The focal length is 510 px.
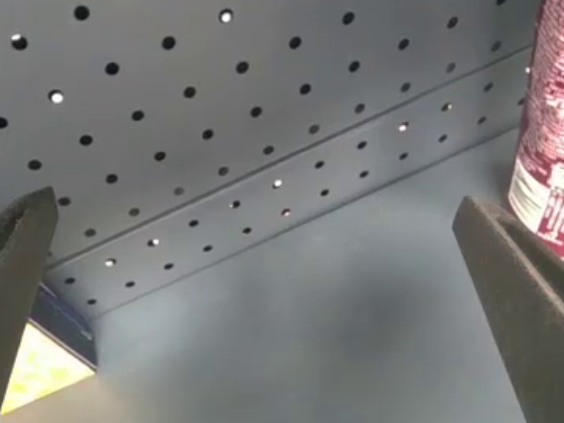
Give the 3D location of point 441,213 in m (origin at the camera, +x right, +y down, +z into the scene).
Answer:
(0.087, 0.001, 0.300)

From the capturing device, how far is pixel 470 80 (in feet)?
0.925

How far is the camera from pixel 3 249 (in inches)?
3.70

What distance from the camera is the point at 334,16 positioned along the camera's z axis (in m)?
0.225

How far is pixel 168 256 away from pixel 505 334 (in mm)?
204

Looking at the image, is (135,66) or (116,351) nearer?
(135,66)

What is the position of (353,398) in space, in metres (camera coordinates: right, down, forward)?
(0.033, 0.088, 0.244)

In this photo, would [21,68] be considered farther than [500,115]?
No

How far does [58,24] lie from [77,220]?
0.096 metres

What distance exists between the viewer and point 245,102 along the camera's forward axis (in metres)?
0.236

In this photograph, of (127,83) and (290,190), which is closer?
(127,83)

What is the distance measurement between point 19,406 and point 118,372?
5.9 cm

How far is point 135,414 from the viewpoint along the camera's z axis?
9.97 inches

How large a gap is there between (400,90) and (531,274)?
7.14 inches

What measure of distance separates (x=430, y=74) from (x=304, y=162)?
0.073 metres

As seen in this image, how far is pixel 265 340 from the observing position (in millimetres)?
269

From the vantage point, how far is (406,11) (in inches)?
9.35

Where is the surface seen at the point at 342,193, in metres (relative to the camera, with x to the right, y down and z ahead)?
(0.034, -0.010, 0.305)

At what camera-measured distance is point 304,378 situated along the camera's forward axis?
0.254 meters

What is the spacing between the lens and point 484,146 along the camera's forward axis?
0.321m

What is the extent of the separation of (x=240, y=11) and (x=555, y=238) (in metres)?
0.180
